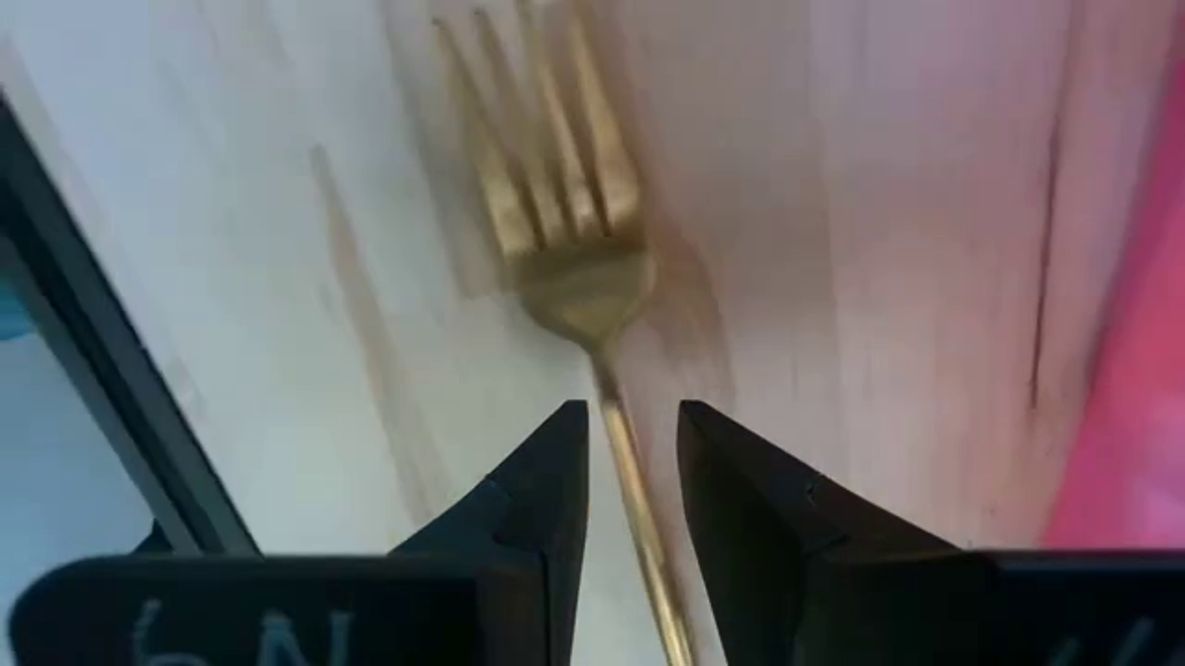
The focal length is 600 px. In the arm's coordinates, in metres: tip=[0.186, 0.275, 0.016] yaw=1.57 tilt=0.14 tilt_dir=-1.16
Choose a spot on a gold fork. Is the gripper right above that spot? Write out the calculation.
Gold fork: at (563, 222)
Spot straight below the gripper: (654, 389)
Error right in the image ≈ -0.018 m
Error up in the image ≈ 0.035 m
Image right, in the arm's axes = (cos(yaw), sin(yaw)) = (cos(1.57), sin(1.57)) = (0.001, 1.000)
Image up, in the arm's axes = (-sin(yaw), cos(yaw)) = (-1.000, 0.001)
Move = error right × image right + error up × image up = -0.018 × (0.001, 1.000) + 0.035 × (-1.000, 0.001) = (-0.035, -0.018) m
Target = tip + move = (0.186, 0.275) + (-0.035, -0.018) = (0.151, 0.257) m
Length of the move = √((-0.035)² + (-0.018)²) = 0.039 m
Lined up (within 0.02 m)? 0.039 ≥ 0.02, so no
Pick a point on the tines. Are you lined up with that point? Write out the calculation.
Tines: at (536, 110)
Spot straight below the gripper: (654, 389)
Error right in the image ≈ -0.023 m
Error up in the image ≈ 0.055 m
Image right, in the arm's axes = (cos(yaw), sin(yaw)) = (cos(1.57), sin(1.57)) = (0.001, 1.000)
Image up, in the arm's axes = (-sin(yaw), cos(yaw)) = (-1.000, 0.001)
Move = error right × image right + error up × image up = -0.023 × (0.001, 1.000) + 0.055 × (-1.000, 0.001) = (-0.055, -0.023) m
Target = tip + move = (0.186, 0.275) + (-0.055, -0.023) = (0.131, 0.252) m
Length of the move = √((-0.055)² + (-0.023)²) = 0.060 m
Lined up (within 0.02 m)? 0.060 ≥ 0.02, so no
